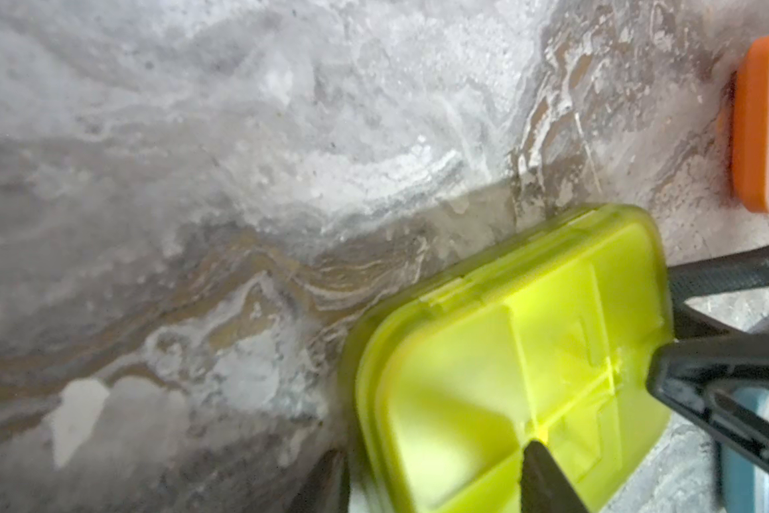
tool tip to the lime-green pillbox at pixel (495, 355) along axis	7 mm
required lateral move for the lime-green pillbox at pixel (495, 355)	right
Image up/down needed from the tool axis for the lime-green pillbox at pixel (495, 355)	up
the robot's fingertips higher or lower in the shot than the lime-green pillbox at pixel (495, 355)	lower
